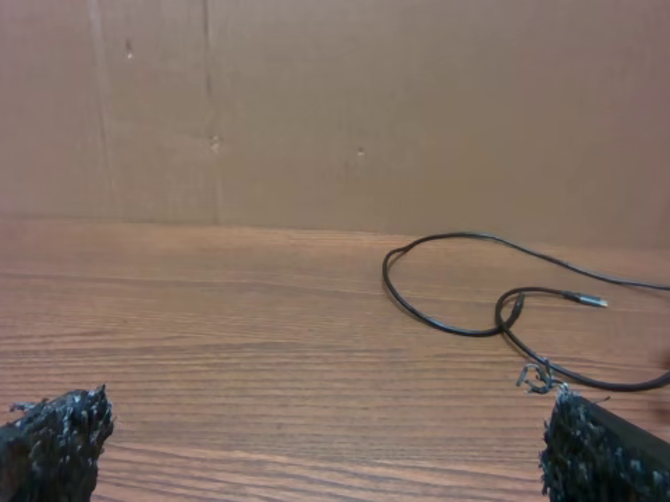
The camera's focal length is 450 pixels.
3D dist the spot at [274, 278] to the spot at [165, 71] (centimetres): 29.3
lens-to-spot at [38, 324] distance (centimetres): 41.3
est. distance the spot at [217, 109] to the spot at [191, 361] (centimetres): 33.7
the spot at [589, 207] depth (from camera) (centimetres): 61.0
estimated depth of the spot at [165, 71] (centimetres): 55.5
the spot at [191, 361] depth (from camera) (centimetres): 37.6
